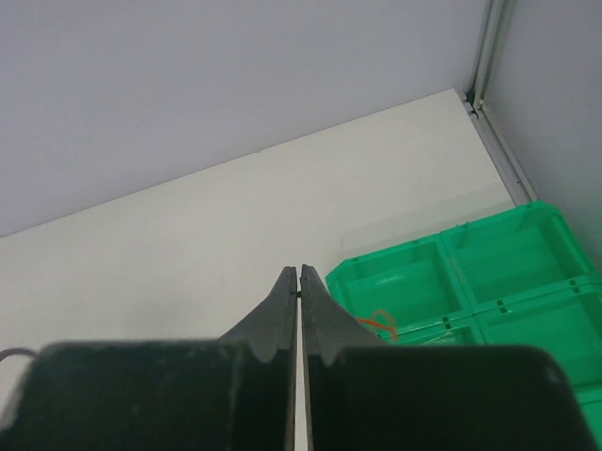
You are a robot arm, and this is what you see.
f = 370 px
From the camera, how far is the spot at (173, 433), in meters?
0.029

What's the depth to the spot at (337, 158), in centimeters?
70.5

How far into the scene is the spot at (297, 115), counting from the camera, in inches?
27.3

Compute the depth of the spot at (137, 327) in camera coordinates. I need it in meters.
0.669

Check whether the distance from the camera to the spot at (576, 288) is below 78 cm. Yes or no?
yes

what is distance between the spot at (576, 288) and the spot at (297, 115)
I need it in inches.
20.2

